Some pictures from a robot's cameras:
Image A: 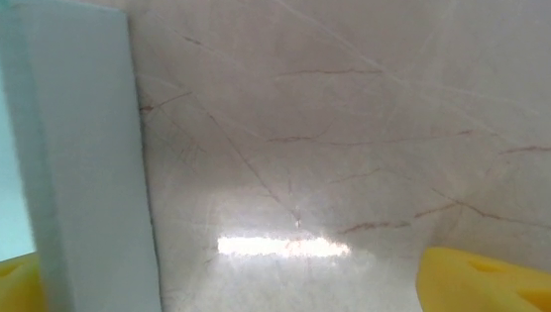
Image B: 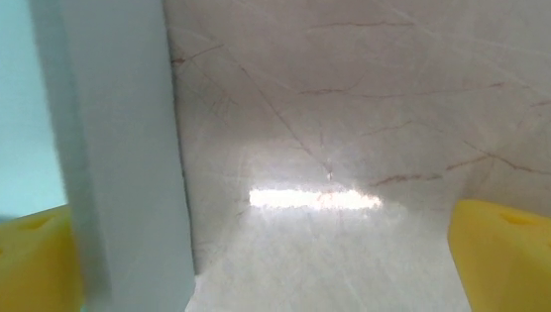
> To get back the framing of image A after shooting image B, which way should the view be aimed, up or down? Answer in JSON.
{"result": "up"}
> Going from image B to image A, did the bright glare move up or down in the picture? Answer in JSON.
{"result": "down"}
